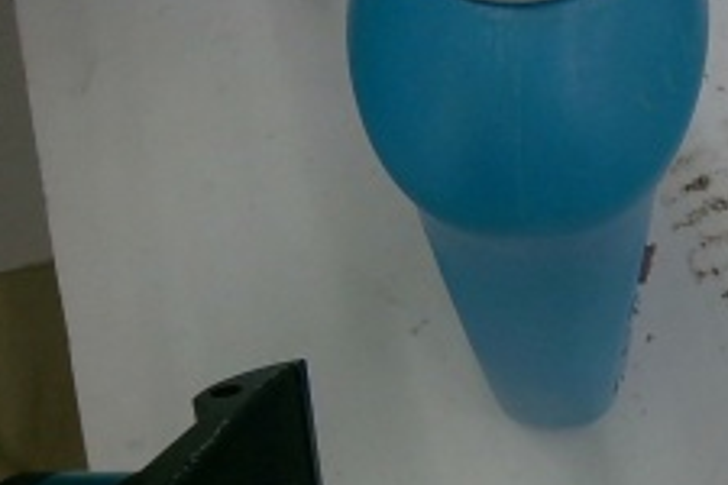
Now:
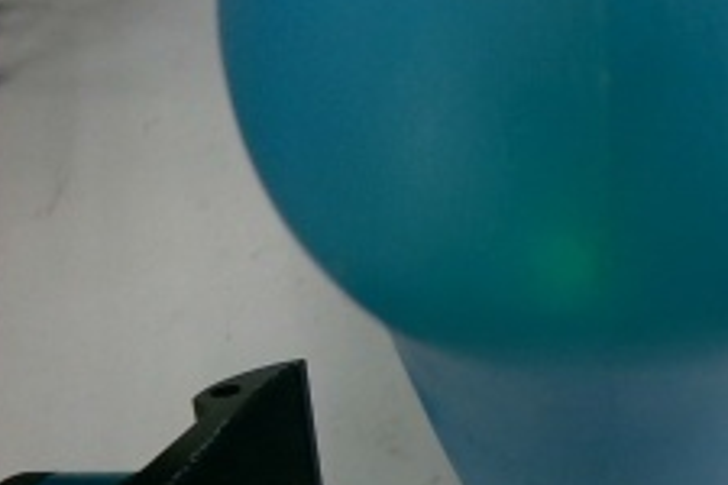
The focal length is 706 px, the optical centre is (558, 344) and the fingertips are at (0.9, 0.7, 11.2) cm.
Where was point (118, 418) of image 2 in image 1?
[162, 271]
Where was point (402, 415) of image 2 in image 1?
[400, 271]
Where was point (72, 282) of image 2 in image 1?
[112, 156]
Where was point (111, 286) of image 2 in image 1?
[146, 159]
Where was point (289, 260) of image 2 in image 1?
[303, 143]
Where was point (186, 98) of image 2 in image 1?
out of view
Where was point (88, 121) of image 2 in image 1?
[105, 3]
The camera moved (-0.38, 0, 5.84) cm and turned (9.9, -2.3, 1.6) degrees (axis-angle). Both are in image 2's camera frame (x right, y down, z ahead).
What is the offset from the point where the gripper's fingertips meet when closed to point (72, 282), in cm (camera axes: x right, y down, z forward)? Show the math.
Match in image 1: (112, 156)
Lens distortion: small
With the camera's turn undone = (112, 156) rotated by (-9.9, 2.3, -1.6) degrees = (159, 296)
Shift in x = 159 − 72 = 87 px
Pixels from centre = 159 − 558 = -399 px
Depth = (focal length × move right − pixels from centre × move ahead) ÷ shift = (706 × (-0.38) − (-399) × 5.84) ÷ 87 = (-268.28 − (-2330.16)) ÷ 87 = 2061.88 ÷ 87 = 23.7 cm
Right of the camera ≈ -16.5 cm
Down from the camera ≈ -2.1 cm
From the fingertips = (right, down, depth) − fingertips = (-16.5, -2.1, 23.7) − (0.9, 0.7, 11.2) = (-17.4, -2.8, 12.5) cm
Would closing now pinch that exact spot? no
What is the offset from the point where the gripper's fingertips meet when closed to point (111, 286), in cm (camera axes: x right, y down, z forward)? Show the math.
Match in image 1: (146, 159)
Lens distortion: small
With the camera's turn undone = (146, 159) rotated by (-9.9, 2.3, -1.6) degrees = (191, 298)
Shift in x = 191 − 111 = 80 px
Pixels from centre = 191 − 558 = -367 px
Depth = (focal length × move right − pixels from centre × move ahead) ÷ shift = (706 × (-0.38) − (-367) × 5.84) ÷ 80 = (-268.28 − (-2143.28)) ÷ 80 = 1875 ÷ 80 = 23.4 cm
Right of the camera ≈ -15.0 cm
Down from the camera ≈ -2.0 cm
From the fingertips = (right, down, depth) − fingertips = (-15.0, -2.0, 23.4) − (0.9, 0.7, 11.2) = (-15.9, -2.7, 12.2) cm
Would closing now pinch that exact spot? no
